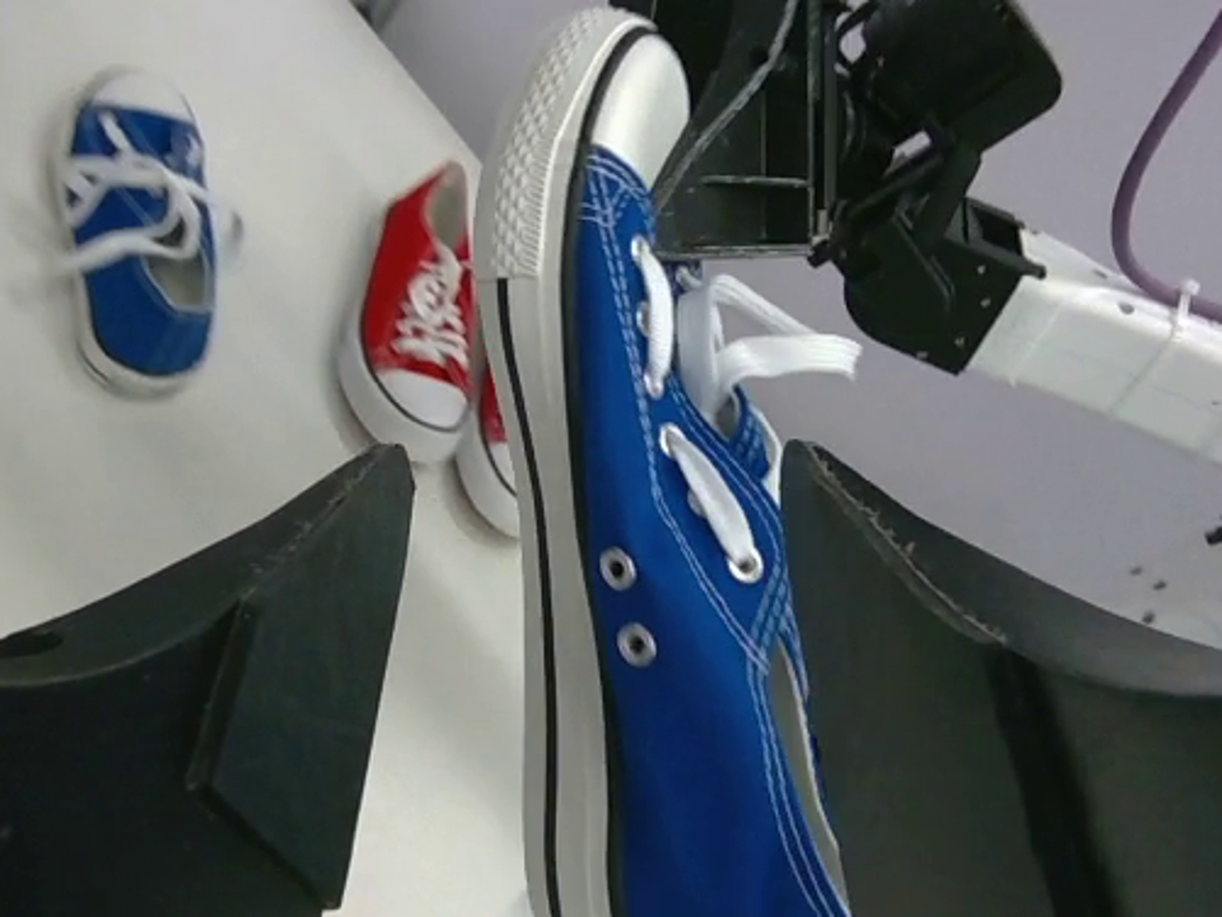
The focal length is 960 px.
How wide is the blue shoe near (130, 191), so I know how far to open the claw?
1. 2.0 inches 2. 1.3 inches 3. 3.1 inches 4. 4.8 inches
3
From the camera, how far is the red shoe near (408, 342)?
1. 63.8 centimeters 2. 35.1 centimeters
1
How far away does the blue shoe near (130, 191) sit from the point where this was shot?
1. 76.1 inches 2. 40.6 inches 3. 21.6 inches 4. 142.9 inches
3
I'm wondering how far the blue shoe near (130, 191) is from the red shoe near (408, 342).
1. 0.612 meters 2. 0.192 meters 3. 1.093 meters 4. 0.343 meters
2
